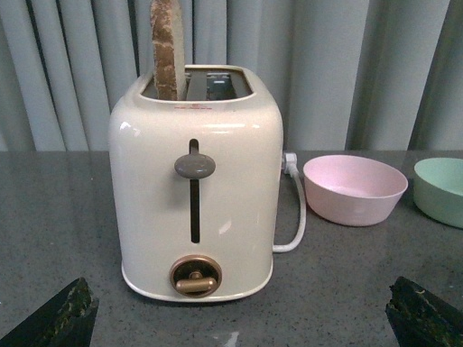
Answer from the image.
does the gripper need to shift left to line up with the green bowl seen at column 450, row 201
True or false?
false

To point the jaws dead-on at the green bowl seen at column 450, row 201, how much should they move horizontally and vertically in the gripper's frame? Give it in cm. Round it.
right by 26 centimetres, down by 12 centimetres

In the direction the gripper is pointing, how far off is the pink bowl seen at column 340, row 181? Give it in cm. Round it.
36 centimetres

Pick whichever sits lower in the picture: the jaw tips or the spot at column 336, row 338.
the spot at column 336, row 338

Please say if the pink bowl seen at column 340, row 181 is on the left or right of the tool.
right

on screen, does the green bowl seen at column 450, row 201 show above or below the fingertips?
above

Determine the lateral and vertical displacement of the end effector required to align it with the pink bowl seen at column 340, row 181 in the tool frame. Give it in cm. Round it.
right by 18 centimetres, down by 14 centimetres

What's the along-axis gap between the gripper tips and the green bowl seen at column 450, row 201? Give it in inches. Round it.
10 inches

